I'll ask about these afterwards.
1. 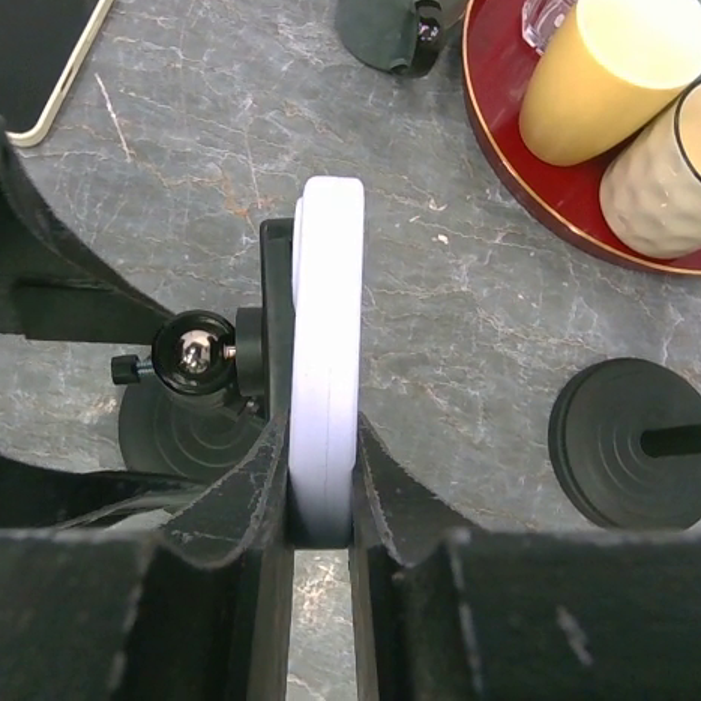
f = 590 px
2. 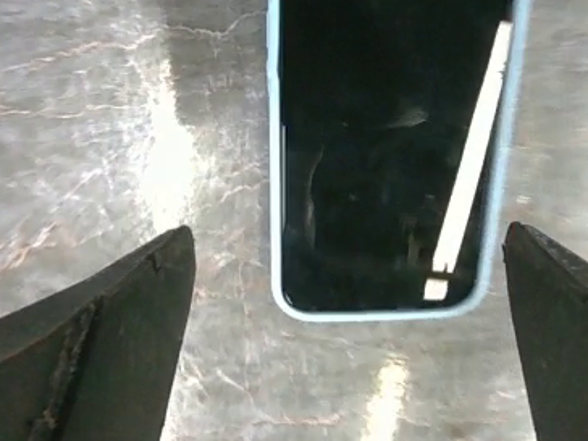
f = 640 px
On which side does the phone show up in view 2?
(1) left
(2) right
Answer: (2) right
